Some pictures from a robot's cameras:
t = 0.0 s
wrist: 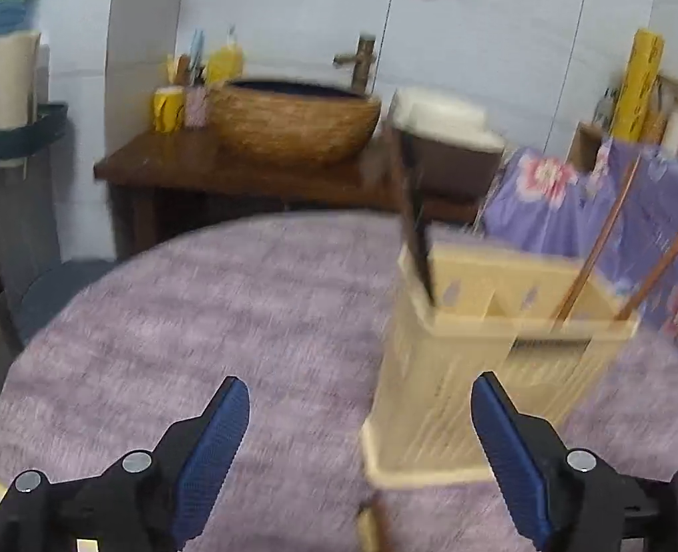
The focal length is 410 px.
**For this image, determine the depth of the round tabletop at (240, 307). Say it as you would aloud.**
sixteen inches

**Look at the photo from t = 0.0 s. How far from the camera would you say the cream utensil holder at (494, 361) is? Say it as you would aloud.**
eight inches

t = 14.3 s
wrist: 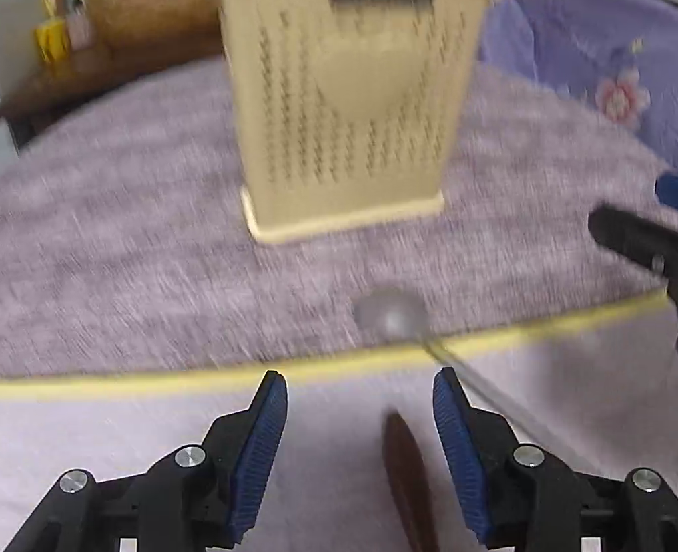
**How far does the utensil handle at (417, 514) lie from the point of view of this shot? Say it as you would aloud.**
five inches

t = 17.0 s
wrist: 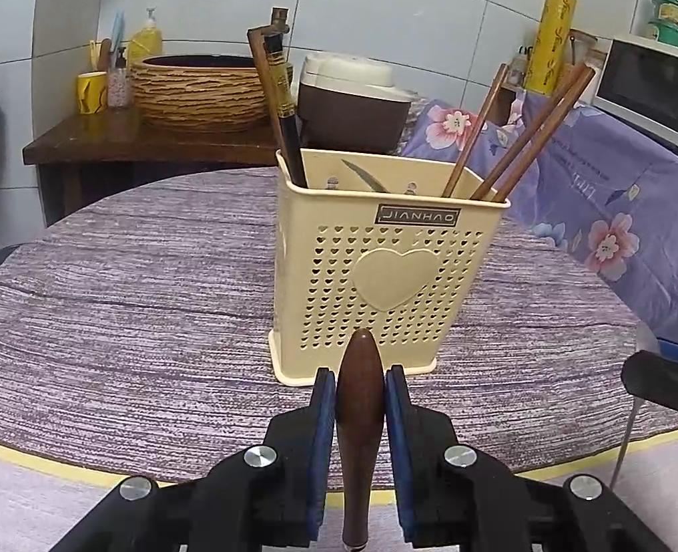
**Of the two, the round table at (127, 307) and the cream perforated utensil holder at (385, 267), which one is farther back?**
the round table

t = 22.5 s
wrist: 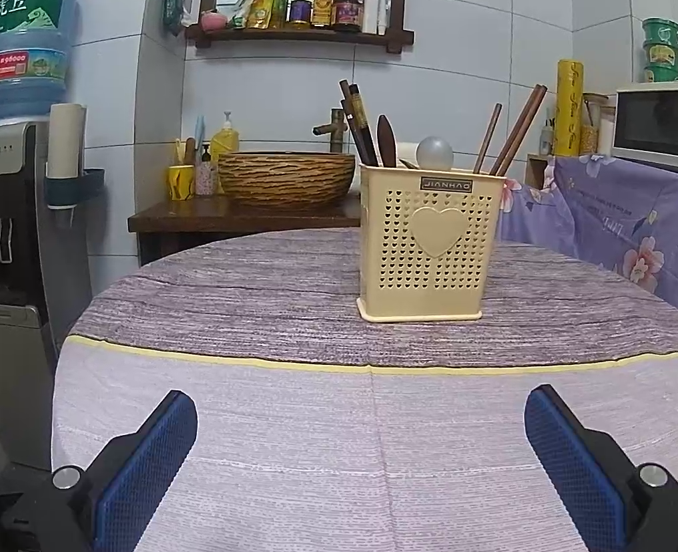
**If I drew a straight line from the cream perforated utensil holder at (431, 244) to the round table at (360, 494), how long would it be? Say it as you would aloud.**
ten inches

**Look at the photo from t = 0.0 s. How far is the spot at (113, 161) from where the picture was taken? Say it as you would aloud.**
twenty-nine inches

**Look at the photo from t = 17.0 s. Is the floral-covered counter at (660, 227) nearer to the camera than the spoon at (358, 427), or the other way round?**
the spoon

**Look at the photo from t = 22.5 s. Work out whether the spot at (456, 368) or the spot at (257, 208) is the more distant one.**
the spot at (257, 208)

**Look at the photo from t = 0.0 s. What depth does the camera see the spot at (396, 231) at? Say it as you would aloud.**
twenty-four inches

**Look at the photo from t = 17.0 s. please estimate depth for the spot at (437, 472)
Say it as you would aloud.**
three inches

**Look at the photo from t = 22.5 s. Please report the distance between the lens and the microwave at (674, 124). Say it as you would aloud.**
thirty inches

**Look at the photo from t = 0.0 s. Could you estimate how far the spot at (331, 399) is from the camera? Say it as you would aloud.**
thirteen inches

